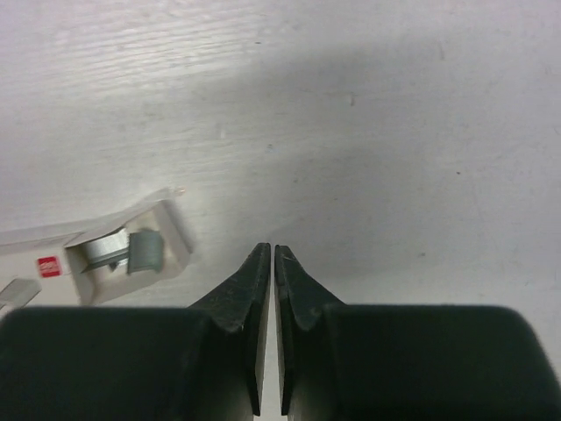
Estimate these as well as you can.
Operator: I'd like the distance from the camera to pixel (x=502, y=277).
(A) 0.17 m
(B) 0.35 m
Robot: A
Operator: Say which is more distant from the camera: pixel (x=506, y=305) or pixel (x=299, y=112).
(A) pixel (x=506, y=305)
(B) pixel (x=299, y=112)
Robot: A
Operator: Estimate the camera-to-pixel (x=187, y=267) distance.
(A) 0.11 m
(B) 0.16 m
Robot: B
